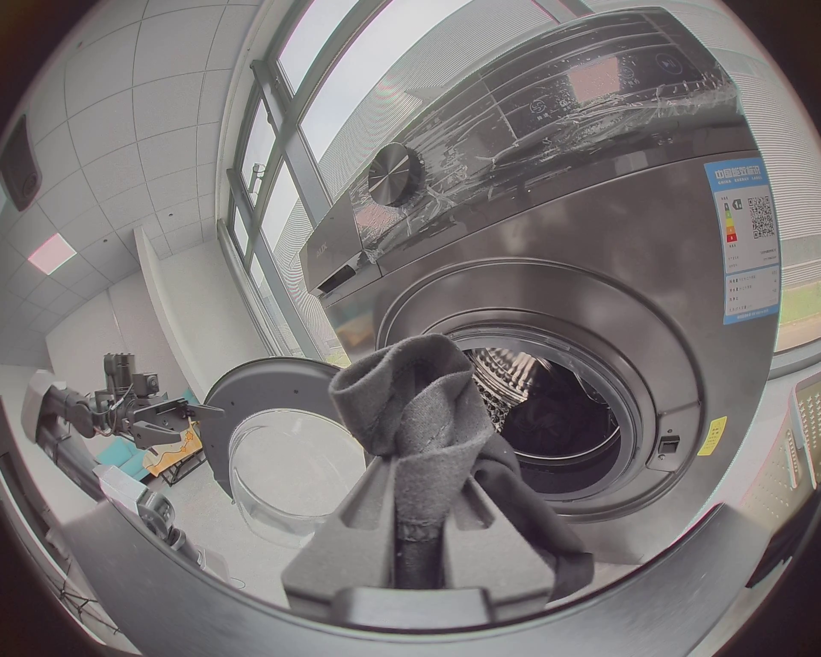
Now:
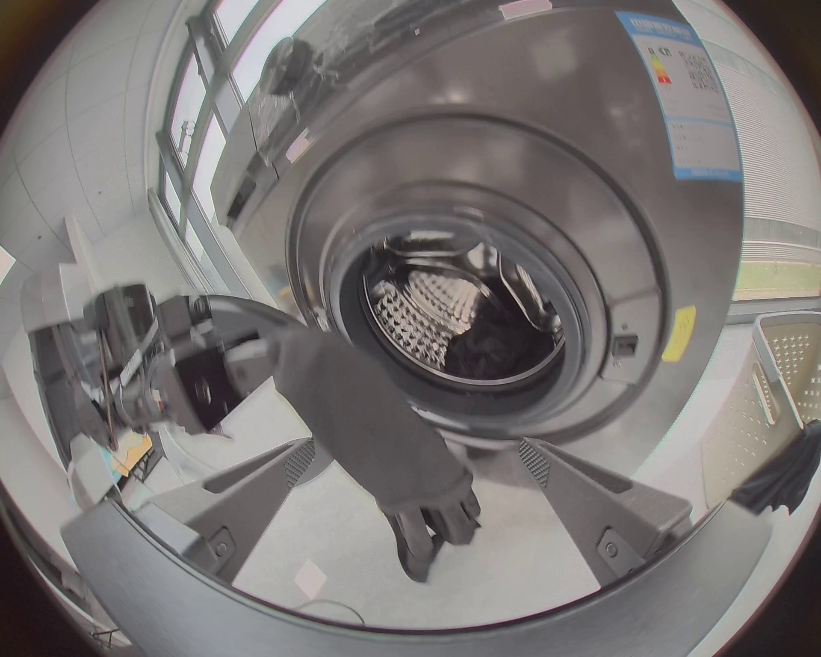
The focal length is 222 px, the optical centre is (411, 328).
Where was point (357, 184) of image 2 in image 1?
[457, 299]
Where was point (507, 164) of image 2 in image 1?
[593, 309]
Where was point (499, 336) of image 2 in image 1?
[558, 412]
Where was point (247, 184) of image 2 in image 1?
[346, 270]
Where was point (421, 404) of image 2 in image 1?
hidden
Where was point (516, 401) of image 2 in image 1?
[570, 478]
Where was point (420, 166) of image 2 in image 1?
[518, 298]
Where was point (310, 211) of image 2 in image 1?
[408, 308]
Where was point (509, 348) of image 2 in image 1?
[567, 424]
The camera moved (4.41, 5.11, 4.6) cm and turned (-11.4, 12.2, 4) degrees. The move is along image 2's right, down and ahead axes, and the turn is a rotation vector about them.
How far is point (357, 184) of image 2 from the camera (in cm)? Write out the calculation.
Same point in image 1: (457, 299)
Lens distortion: too large to triangulate
Depth ≈ 17.2 cm
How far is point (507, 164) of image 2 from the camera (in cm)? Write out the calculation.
Same point in image 1: (593, 309)
Lens distortion: too large to triangulate
Depth ≈ 11.6 cm
